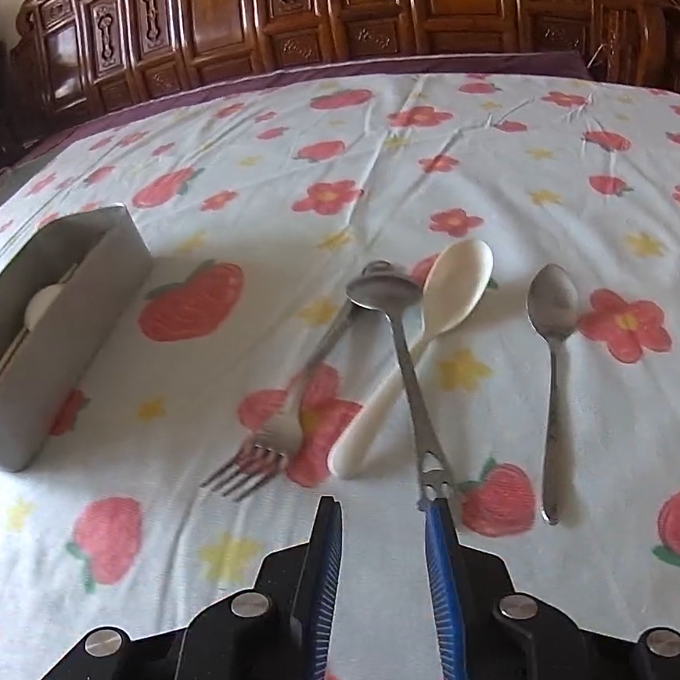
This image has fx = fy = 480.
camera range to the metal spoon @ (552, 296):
245 mm
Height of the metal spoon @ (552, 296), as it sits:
17 mm
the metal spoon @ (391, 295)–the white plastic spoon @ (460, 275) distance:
40 mm
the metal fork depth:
223 mm
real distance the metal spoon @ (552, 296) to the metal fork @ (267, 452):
168 mm
